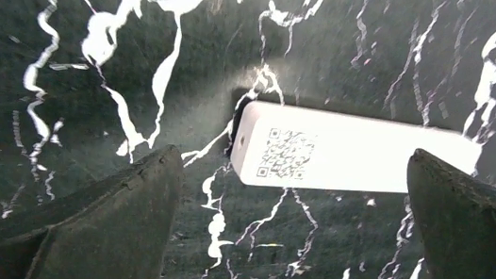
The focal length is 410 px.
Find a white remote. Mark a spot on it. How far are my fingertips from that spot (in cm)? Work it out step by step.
Where the fingertips would meet: at (293, 156), depth ≈ 14.9 cm
White remote: at (303, 148), depth ≈ 19.1 cm
Forward = object depth - fingertip depth = 19.1 - 14.9 = 4.2 cm
Right of the fingertips ≈ 0.4 cm
Down from the fingertips ≈ 0.1 cm
Straight-line distance = √(forward² + right² + down²) = √(4.2² + 0.4² + 0.1²) = 4.2 cm
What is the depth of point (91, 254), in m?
0.088
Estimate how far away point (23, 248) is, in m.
0.066
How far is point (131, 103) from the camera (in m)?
0.173
